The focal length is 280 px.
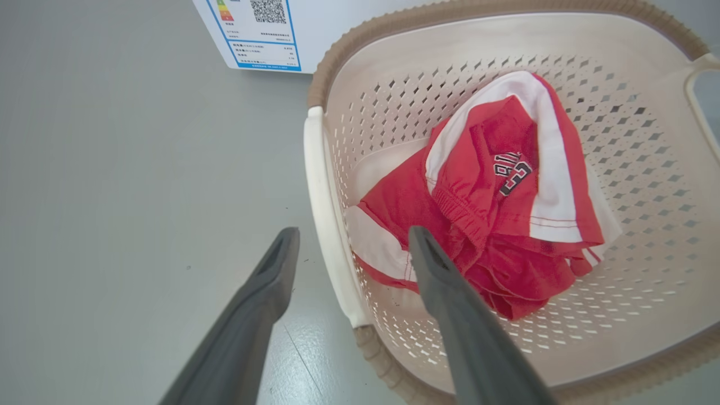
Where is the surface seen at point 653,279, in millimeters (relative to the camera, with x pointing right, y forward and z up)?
(246, 215, -54)

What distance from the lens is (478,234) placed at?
0.212 m

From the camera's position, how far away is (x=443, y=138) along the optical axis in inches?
9.49

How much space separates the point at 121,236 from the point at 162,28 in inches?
11.27

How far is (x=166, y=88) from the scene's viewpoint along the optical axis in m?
0.335

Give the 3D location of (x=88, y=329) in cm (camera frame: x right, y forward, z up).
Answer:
(-27.7, 26.6, -11.8)

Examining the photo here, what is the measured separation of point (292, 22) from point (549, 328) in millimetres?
338

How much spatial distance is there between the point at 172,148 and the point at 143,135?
0.044m

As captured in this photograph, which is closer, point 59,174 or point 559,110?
point 559,110

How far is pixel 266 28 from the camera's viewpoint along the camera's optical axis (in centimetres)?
25.4

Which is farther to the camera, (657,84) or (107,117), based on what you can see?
(107,117)

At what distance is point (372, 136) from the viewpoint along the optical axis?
26.8 centimetres

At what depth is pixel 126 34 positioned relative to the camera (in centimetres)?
35.6

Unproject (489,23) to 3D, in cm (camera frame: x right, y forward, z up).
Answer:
(9.4, 19.3, 13.8)

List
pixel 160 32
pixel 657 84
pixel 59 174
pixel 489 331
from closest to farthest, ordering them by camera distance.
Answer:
pixel 489 331, pixel 657 84, pixel 59 174, pixel 160 32

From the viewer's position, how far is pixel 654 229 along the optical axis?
0.228 m

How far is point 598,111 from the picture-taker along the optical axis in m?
0.252

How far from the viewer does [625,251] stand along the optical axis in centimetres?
24.8

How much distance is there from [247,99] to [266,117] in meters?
0.036

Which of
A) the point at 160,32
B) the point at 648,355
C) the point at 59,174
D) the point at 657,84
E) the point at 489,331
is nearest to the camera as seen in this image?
the point at 489,331

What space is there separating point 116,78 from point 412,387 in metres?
0.476

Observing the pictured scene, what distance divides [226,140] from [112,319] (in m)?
0.222
